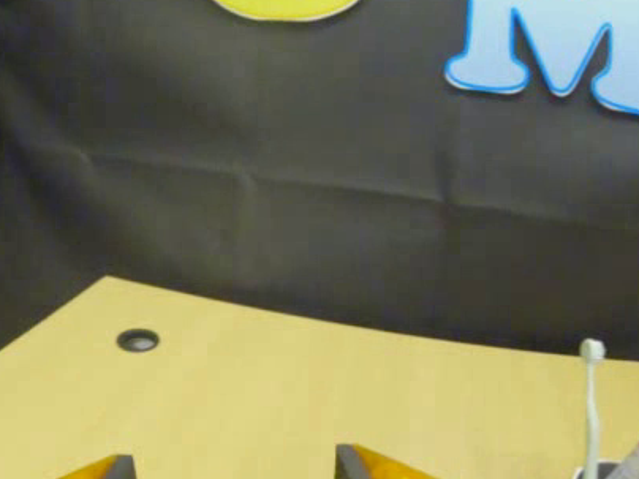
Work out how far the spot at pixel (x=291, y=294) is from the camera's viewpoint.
91.3cm.

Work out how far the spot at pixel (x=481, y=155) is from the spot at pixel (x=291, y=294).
43.2cm.

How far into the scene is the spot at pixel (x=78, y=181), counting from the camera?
97.1cm.

